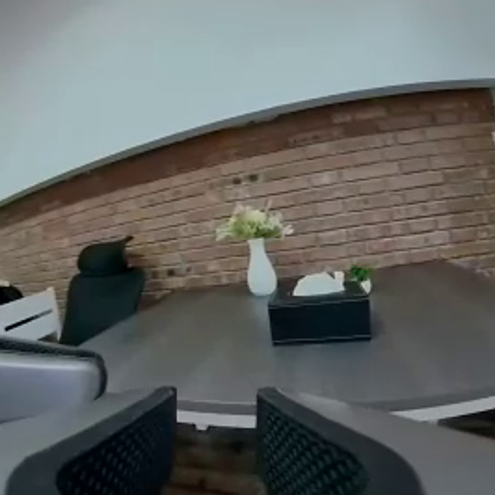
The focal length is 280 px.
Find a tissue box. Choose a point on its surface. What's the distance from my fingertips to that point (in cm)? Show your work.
Where the fingertips would meet: at (201, 380), depth ≈ 10.7 cm
Tissue box: at (330, 319), depth ≈ 52.8 cm
Forward = object depth - fingertip depth = 52.8 - 10.7 = 42.1 cm
Right of the fingertips ≈ 22.8 cm
Down from the fingertips ≈ 8.7 cm
Distance = √(forward² + right² + down²) = √(42.1² + 22.8² + 8.7²) = 48.7 cm
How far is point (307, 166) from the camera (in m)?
1.070
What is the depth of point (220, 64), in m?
0.985
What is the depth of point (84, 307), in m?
1.154
